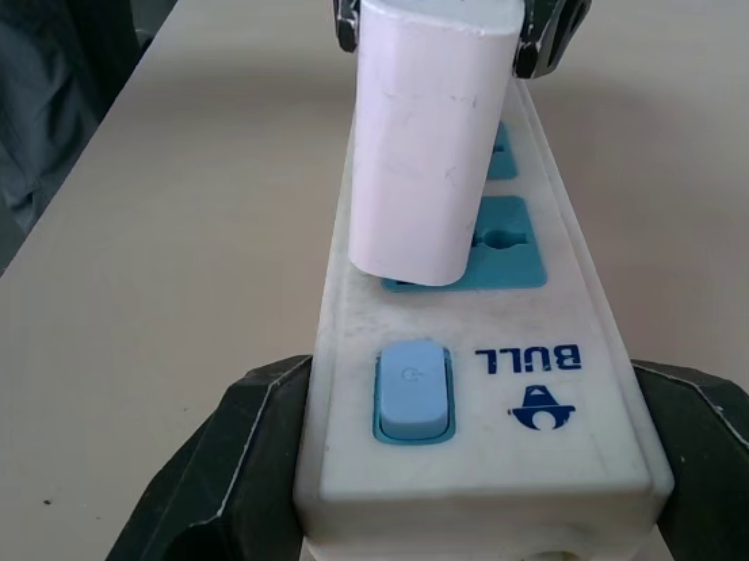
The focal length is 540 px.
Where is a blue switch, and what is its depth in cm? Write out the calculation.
Pixel: (413, 409)
Edge pixels: (377, 392), (450, 392)
Apparent size = 450 - 377 = 73 px
True size ≈ 1.1 cm
Distance = focal length · true size / apparent size = 540 · 1.1 / 73 = 8.1 cm
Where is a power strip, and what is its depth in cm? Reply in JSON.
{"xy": [549, 464], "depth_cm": 7.6}
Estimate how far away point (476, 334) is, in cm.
9.1
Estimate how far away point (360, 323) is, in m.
0.094
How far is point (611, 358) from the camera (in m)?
0.088
